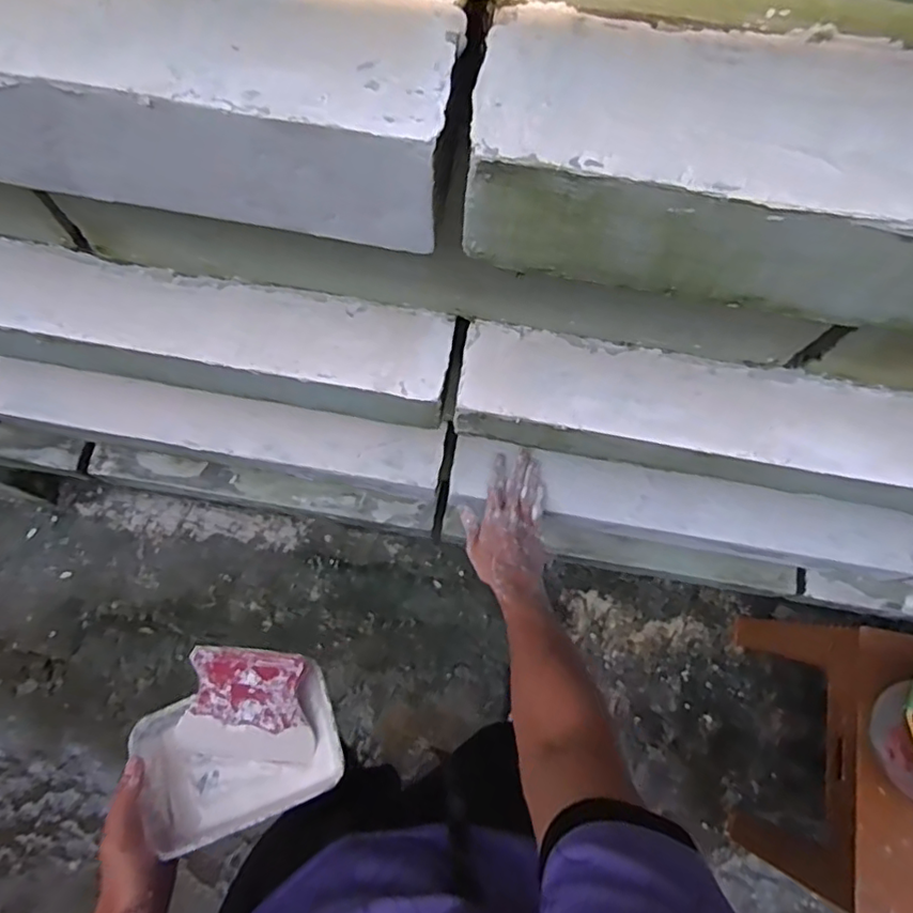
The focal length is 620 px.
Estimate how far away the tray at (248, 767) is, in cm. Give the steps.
Endpoints: (127, 754), (342, 754)
Actual span ≈ 18.8 cm
Span in the image = 342 - 127 = 215 px
Depth = focal length · actual span / span in the image = 620 · 18.8 / 215 = 54.2 cm
